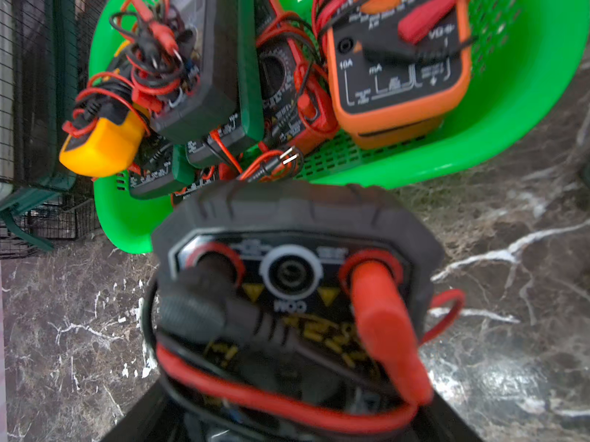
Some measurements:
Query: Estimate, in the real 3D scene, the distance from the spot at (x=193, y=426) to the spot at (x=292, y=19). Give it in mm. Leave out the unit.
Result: 275
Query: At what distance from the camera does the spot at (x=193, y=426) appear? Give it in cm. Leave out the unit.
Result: 5.9
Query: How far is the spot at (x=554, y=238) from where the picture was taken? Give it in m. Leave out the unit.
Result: 0.188
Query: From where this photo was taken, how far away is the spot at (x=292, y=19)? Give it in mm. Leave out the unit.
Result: 226
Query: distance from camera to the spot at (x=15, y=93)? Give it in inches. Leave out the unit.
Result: 8.7
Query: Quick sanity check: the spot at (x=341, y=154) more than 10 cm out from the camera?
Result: yes
